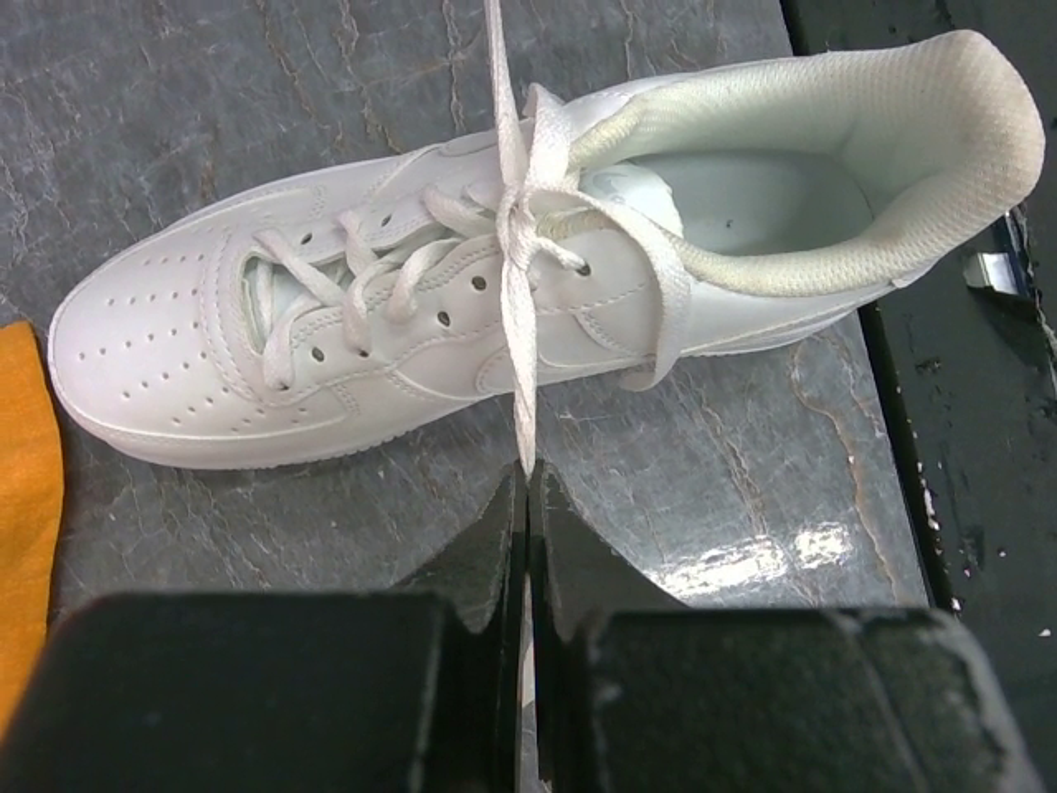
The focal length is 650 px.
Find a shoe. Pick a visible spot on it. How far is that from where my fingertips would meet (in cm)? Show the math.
Where the fingertips would meet: pixel (530, 479), depth ≈ 14.9 cm
Shoe: pixel (644, 223), depth ≈ 14.1 cm
Ahead = object depth - fingertip depth = 14.1 - 14.9 = -0.8 cm
Right of the fingertips ≈ 2.5 cm
Down from the fingertips ≈ -5.7 cm
Straight-line distance = √(ahead² + right² + down²) = √((-0.8)² + 2.5² + (-5.7)²) = 6.3 cm
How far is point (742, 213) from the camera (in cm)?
22.4
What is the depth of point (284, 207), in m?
0.194
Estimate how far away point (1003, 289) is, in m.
0.259
